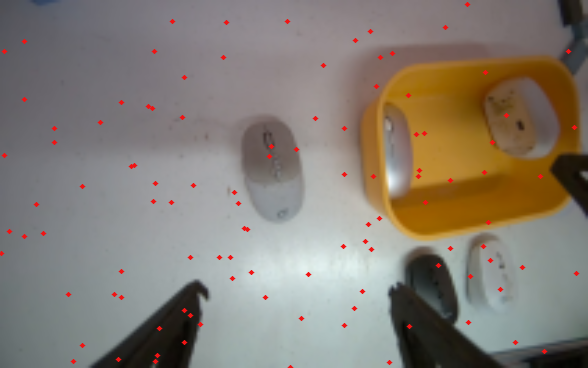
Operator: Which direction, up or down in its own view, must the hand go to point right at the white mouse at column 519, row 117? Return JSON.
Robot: {"value": "up"}
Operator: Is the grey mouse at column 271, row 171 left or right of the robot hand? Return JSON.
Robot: {"value": "left"}
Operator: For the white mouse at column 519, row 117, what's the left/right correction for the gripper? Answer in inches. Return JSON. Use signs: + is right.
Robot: {"right_in": 10.5}
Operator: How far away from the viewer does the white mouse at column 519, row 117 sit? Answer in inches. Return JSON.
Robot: {"value_in": 9.6}
